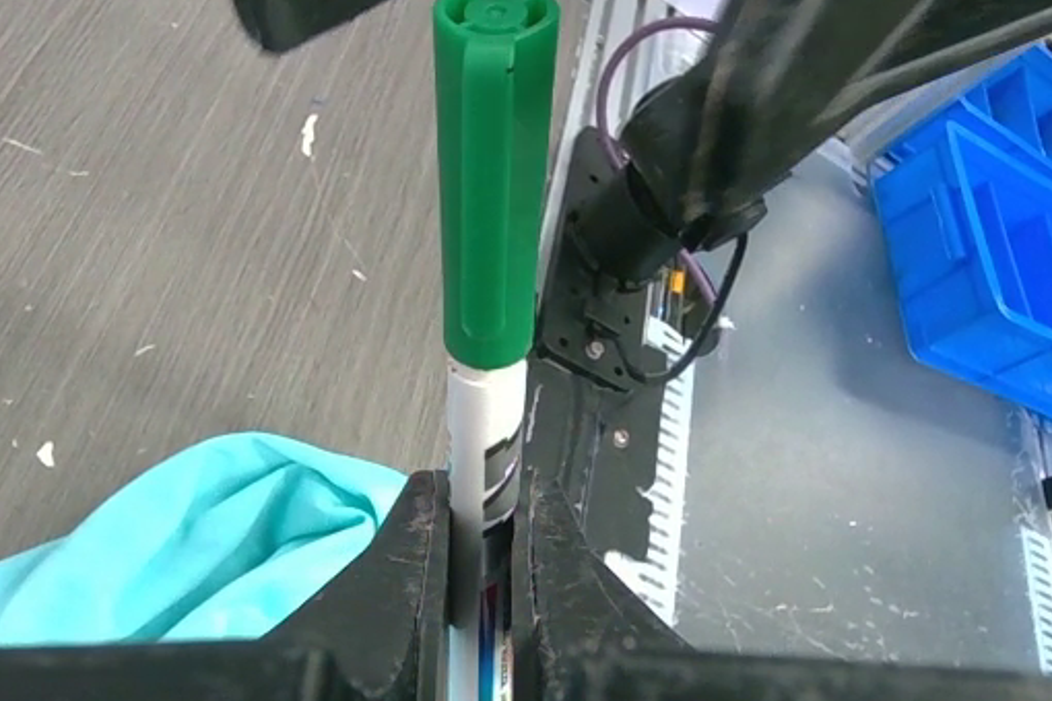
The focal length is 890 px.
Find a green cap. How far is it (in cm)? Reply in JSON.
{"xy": [496, 15], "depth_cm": 8.4}
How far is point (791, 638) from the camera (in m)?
0.527
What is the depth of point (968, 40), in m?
0.106
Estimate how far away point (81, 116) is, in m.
0.435
